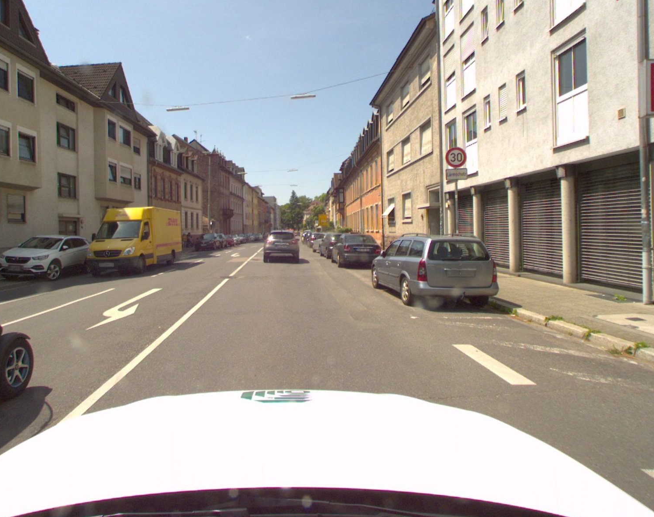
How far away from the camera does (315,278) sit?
44.1 ft

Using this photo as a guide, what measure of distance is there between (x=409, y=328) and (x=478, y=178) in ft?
31.1

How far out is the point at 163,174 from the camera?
123 feet

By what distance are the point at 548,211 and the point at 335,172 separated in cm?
6331

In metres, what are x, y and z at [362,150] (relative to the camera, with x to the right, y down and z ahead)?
(2.91, -9.62, 38.46)

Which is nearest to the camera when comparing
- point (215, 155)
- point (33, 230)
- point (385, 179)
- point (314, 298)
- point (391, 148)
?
point (314, 298)

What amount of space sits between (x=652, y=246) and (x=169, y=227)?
17290 millimetres

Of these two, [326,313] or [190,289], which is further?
[190,289]

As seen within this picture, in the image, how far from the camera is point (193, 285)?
1162 cm

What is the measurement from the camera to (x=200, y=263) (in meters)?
20.0

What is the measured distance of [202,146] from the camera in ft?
230

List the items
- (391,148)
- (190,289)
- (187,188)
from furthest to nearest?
1. (187,188)
2. (391,148)
3. (190,289)

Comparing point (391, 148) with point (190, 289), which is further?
point (391, 148)

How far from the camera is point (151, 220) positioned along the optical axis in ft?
56.3

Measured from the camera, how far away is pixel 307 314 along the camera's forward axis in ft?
26.1

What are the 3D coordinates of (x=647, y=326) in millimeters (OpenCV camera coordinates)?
(4409, 911, 6738)

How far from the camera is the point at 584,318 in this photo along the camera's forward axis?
7197mm

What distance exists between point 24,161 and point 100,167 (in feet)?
25.2

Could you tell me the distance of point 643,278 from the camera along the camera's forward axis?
8254 millimetres

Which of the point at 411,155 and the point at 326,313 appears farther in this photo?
the point at 411,155

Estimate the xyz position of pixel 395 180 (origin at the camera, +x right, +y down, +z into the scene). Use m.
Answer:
(3.91, -4.67, 26.18)

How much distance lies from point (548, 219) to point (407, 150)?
12.8 metres

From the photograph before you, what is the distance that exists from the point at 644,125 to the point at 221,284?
9802 mm
